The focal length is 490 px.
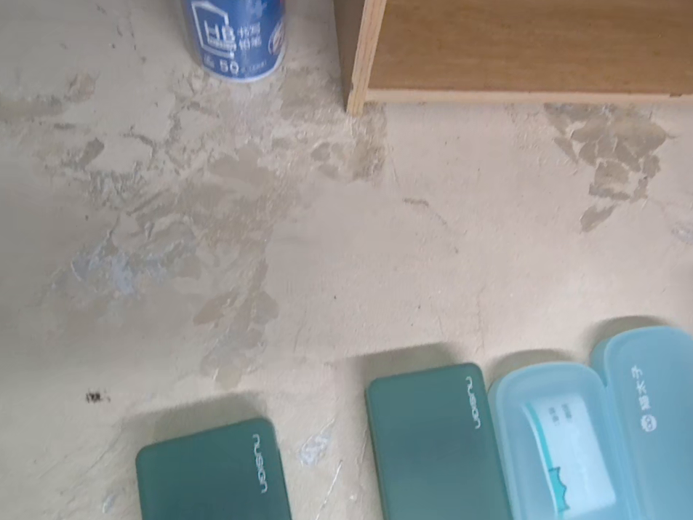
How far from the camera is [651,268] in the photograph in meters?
0.33

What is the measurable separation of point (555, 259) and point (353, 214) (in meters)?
0.14

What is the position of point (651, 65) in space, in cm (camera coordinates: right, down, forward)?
(23.1, -13.6, 36.1)

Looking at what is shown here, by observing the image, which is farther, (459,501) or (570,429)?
(570,429)

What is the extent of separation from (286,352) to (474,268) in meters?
0.13

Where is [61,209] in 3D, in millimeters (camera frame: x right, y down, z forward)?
(-165, -26, 307)

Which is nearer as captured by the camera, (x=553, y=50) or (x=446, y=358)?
(x=446, y=358)

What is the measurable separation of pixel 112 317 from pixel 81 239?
0.05m

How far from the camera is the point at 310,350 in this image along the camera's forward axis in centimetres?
29.4

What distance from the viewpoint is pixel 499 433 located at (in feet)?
0.90

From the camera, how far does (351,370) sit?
0.29 metres

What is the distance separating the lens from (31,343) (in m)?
0.28

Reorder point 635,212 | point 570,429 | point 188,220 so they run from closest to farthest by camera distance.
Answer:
point 570,429 → point 188,220 → point 635,212

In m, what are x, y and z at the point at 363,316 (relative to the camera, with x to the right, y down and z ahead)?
(0.012, 0.034, 0.303)

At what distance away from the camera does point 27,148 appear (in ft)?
1.04

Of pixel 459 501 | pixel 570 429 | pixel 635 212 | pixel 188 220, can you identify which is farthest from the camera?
pixel 635 212

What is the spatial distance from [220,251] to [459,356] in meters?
0.16

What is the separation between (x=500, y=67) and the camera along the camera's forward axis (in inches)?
13.58

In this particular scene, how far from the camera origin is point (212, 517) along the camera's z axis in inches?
9.34

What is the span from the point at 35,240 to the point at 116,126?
80 mm

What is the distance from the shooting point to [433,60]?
1.119ft

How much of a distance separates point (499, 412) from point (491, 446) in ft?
0.08

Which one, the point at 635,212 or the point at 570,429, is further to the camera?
the point at 635,212
